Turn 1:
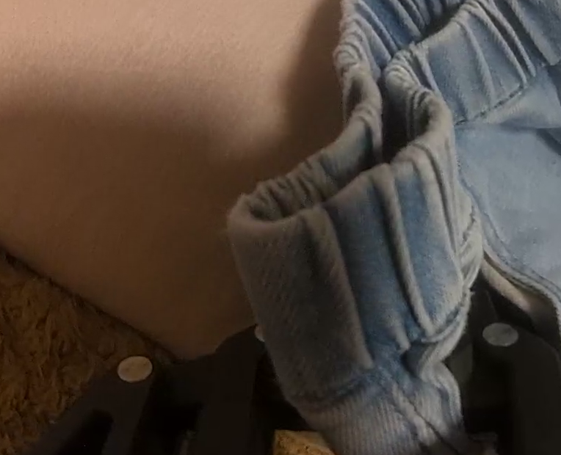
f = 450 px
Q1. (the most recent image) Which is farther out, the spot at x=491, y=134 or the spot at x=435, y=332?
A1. spot at x=491, y=134

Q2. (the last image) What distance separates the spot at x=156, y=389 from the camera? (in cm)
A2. 7.8

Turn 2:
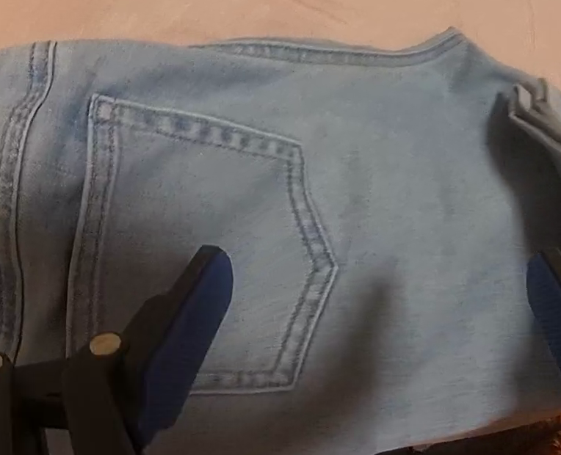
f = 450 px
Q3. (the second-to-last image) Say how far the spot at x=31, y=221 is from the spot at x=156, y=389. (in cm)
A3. 4.6

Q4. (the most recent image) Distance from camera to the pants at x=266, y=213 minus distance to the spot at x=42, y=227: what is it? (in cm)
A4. 3.5

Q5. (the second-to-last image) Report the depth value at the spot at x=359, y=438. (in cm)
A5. 7.3

